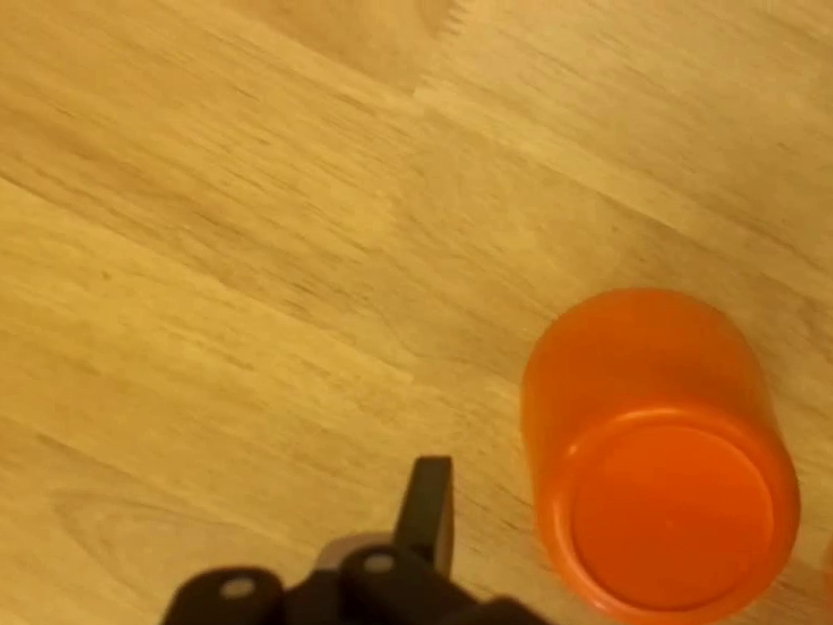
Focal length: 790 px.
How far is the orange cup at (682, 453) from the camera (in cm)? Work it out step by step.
True size ≈ 5.2 cm
Opposite edges: (532, 478), (780, 438)
Size in the image = sqrt((780 - 532)^2 + (478 - 438)^2) = 251 px
Depth = focal length * true size / size in the image = 790 * 5.2 / 251 = 16.4 cm
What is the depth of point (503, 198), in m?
0.235
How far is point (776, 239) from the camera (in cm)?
23.2
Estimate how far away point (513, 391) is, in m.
0.252
